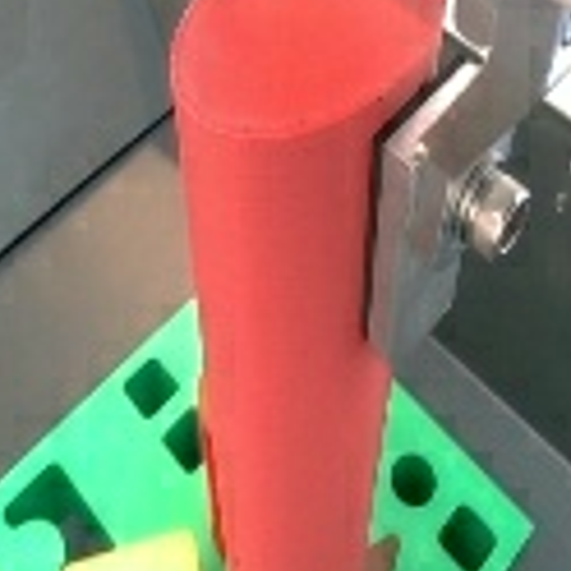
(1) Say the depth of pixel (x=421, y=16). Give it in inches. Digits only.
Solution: 4.6
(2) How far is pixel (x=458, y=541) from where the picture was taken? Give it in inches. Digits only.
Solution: 16.7
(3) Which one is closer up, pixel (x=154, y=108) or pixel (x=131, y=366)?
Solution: pixel (x=131, y=366)
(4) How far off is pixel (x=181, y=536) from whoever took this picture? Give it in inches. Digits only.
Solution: 13.3
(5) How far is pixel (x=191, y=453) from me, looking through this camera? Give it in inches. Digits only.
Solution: 17.8
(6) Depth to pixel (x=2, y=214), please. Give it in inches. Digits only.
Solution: 21.7
